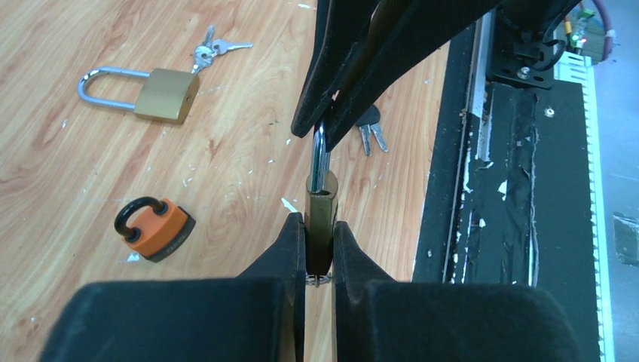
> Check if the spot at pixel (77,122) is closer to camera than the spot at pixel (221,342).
no
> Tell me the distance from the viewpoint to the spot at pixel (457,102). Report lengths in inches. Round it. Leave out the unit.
14
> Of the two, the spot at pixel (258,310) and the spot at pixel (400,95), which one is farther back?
spot at pixel (400,95)
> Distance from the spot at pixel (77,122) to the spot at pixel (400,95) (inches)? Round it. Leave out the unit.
13
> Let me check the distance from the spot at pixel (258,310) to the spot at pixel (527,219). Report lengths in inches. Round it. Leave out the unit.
12
